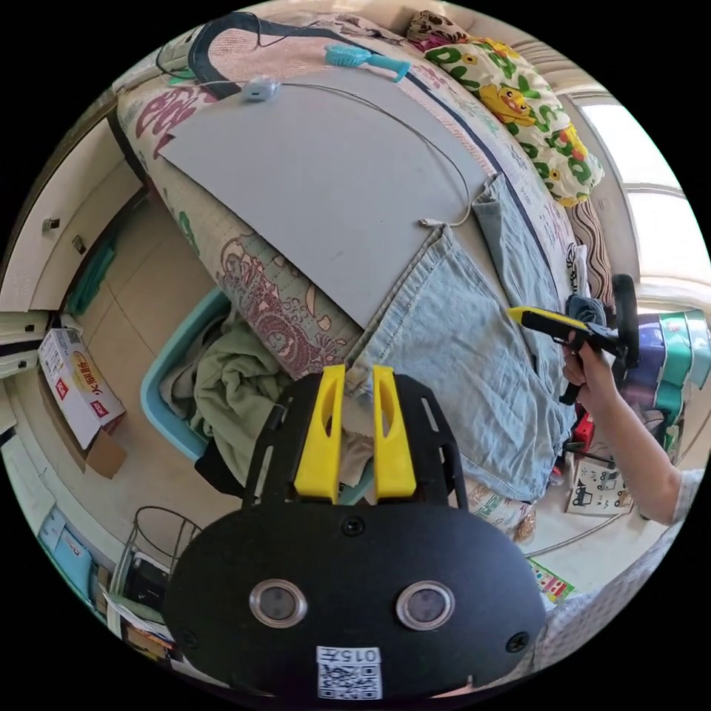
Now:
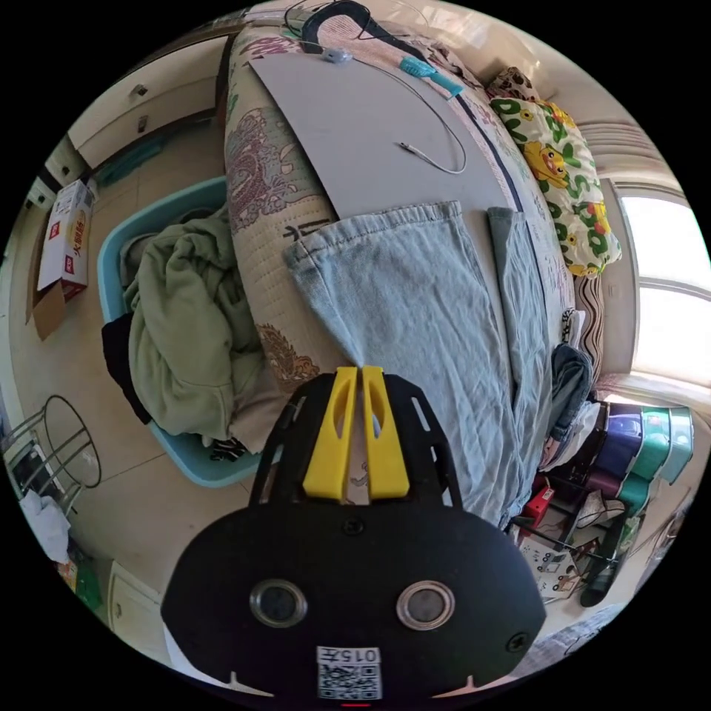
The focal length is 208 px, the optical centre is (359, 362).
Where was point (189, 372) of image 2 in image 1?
hidden
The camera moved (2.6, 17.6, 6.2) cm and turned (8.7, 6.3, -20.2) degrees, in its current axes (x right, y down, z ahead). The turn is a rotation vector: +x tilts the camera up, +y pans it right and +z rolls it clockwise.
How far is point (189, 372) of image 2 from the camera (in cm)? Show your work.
In image 1: hidden, so can't triangulate
Estimated depth ≈ 23.5 cm
